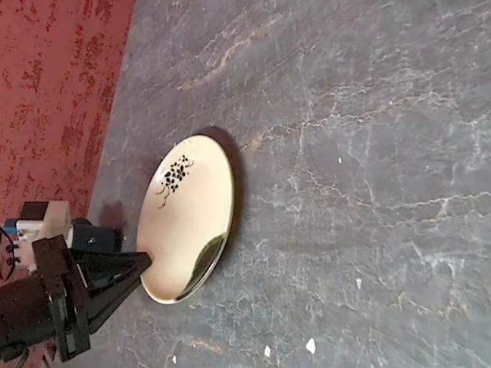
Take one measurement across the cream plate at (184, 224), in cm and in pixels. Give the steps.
Real size: about 15.7 cm
Opposite edges: (164, 302), (206, 136)
Apparent size = sqrt((206 - 164)^2 + (302 - 136)^2) = 171 px
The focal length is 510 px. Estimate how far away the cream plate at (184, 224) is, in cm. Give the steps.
Depth = focal length * real size / apparent size = 510 * 15.7 / 171 = 46.8 cm
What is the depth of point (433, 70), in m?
0.315
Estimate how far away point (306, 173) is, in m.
0.389
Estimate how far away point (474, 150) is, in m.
0.282
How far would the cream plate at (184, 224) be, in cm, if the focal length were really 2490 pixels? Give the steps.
Depth = focal length * real size / apparent size = 2490 * 15.7 / 171 = 228.6 cm
